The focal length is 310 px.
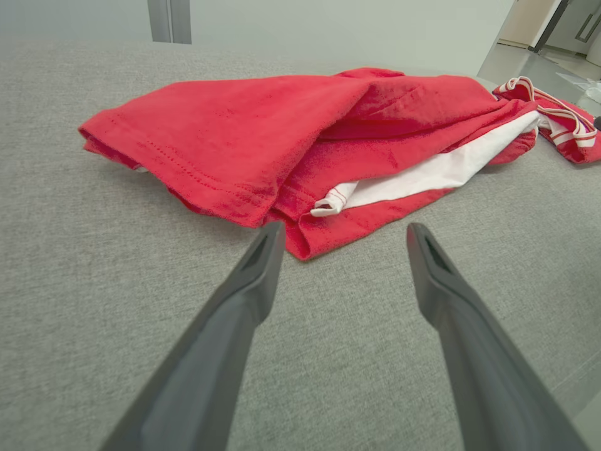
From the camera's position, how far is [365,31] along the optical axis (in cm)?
76.3

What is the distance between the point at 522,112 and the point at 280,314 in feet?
0.945

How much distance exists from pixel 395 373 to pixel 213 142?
15.5cm

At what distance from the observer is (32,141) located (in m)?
0.198

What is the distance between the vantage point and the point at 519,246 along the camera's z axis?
0.218 metres

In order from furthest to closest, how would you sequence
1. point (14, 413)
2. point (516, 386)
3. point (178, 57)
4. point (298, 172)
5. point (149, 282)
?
point (178, 57), point (298, 172), point (149, 282), point (14, 413), point (516, 386)

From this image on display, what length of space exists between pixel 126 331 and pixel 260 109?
143mm

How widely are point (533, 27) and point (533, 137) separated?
404.2 cm

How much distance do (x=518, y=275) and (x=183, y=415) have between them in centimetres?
22.6

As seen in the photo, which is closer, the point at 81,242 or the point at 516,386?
the point at 516,386

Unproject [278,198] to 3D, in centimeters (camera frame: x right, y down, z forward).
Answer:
(-1.2, -1.6, 18.1)

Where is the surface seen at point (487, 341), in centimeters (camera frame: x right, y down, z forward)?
(3.9, 2.4, 6.0)

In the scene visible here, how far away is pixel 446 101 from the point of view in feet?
0.752

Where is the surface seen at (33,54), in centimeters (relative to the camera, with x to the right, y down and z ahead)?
(-23.9, -15.3, 28.3)

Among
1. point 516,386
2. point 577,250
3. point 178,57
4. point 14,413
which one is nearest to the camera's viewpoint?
point 516,386

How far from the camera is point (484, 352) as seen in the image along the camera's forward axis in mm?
59

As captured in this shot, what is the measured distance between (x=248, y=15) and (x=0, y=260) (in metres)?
0.692

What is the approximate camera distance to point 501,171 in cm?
28.0

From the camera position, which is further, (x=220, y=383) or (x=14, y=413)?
(x=14, y=413)

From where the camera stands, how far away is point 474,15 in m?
0.847

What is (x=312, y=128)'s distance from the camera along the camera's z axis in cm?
17.3

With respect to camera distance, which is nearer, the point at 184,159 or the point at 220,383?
the point at 220,383

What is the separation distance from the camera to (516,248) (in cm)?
21.5
